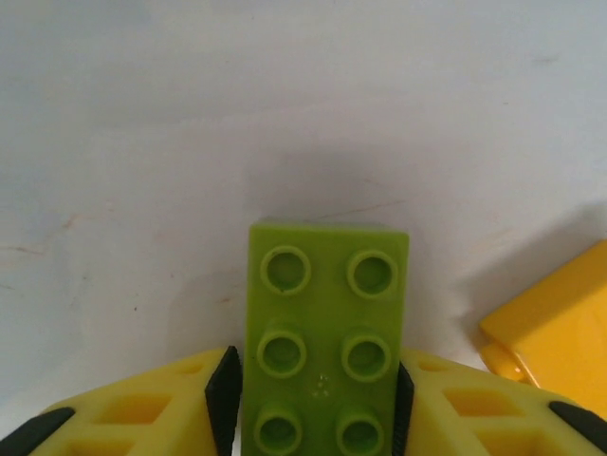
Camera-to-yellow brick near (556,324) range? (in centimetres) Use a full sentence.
In camera coordinates, the yellow brick near (556,324) has a depth of 7.8 cm.
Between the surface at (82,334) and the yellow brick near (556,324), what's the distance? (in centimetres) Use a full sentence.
Going straight from the surface at (82,334) to the yellow brick near (556,324) covers 11.0 cm.
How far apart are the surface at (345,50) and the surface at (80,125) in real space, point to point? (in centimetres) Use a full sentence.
distance from the surface at (345,50) to the surface at (80,125) is roughly 6.5 cm
